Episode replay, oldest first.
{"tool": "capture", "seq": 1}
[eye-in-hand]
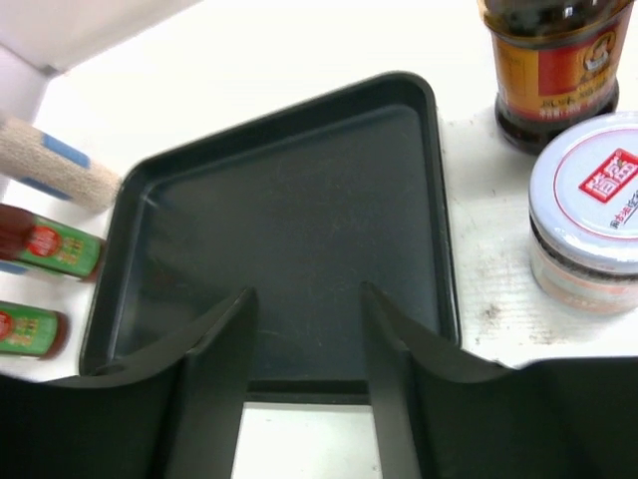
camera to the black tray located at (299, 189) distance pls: 33.6 centimeters
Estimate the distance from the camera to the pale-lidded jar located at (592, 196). 14.3 centimeters
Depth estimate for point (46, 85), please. 70.6 centimeters
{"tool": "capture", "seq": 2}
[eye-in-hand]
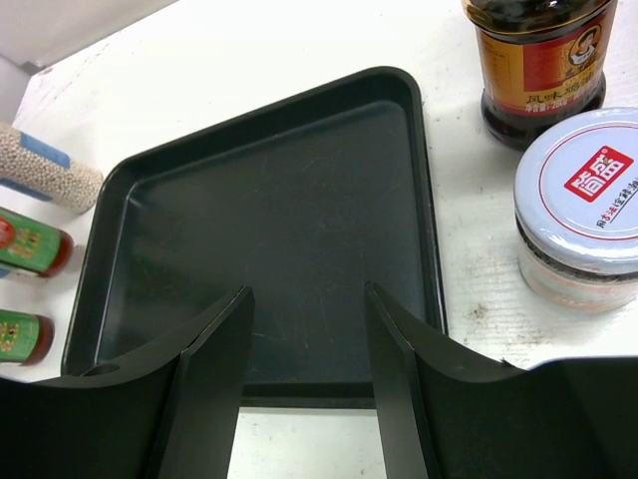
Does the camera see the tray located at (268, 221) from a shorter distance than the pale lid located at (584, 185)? No
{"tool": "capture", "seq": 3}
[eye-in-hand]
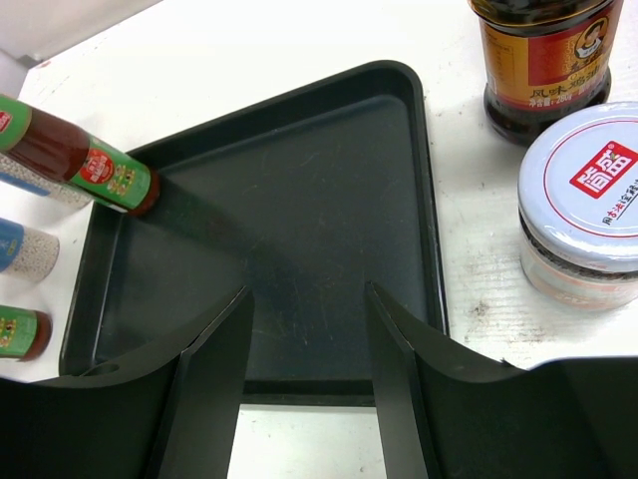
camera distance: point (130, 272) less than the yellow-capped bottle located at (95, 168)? No
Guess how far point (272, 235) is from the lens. 31.4 centimeters
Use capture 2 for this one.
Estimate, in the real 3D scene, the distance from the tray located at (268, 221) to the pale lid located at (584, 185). 23.2 centimeters
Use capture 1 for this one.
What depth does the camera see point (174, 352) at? 8.4 centimeters
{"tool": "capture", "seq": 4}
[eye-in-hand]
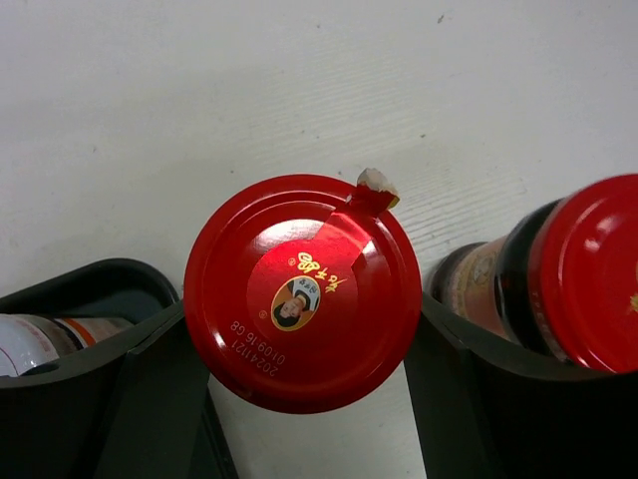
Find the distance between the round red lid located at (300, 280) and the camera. 10.4 centimeters
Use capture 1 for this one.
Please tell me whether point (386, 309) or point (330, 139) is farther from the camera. Point (330, 139)
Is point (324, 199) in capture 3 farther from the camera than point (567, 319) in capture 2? Yes
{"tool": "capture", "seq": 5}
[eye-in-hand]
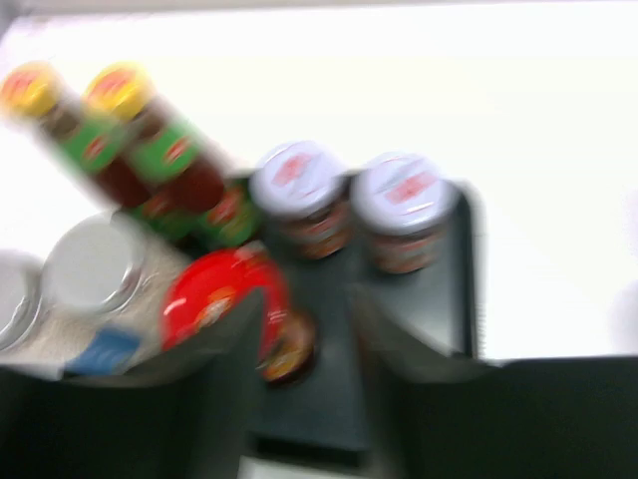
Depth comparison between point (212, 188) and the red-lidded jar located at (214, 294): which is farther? Point (212, 188)
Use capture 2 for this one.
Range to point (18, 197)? 55.8 centimeters
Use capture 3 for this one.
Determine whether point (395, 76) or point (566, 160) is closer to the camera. Point (566, 160)
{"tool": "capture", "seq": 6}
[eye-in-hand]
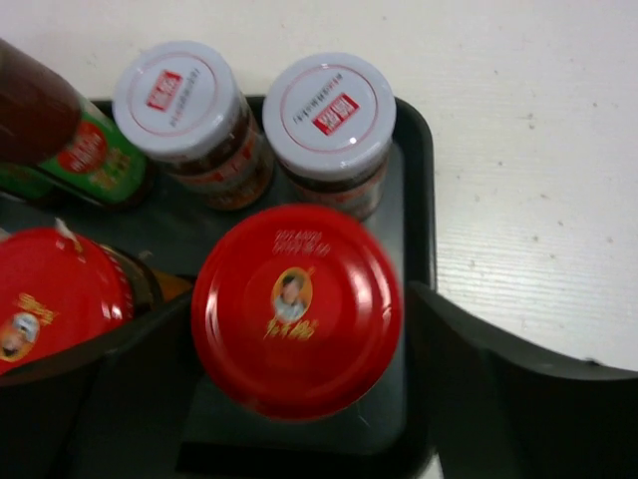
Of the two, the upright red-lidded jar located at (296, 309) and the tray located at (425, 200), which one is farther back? The tray
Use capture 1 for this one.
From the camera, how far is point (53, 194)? 42.9 centimeters
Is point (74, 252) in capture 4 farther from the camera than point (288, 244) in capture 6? Yes
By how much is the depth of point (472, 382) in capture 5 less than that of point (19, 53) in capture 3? 66.2 centimeters
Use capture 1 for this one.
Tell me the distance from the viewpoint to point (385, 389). 9.7 centimeters
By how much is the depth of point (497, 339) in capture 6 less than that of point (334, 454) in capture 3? 15.2 centimeters
